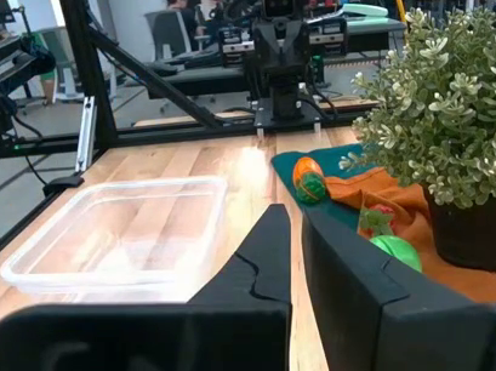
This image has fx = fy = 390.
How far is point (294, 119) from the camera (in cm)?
75.4
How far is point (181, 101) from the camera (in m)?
0.747
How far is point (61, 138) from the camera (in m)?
0.818
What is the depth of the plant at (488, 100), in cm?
26.8
